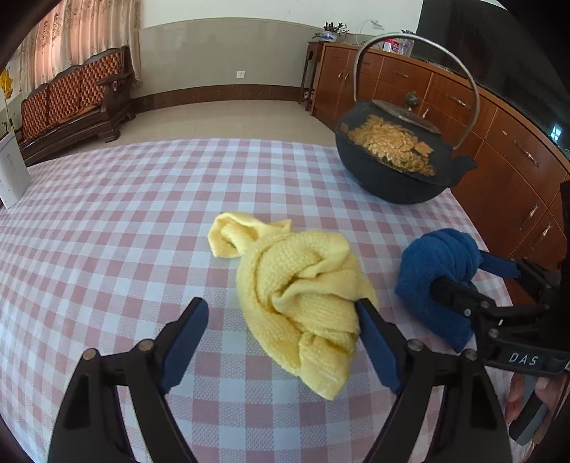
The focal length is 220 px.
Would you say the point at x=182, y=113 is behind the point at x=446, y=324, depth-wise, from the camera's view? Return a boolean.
true
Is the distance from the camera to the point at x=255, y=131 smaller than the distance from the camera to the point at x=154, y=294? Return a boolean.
false
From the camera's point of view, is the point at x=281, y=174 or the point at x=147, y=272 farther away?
the point at x=281, y=174
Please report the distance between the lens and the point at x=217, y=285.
5.5in
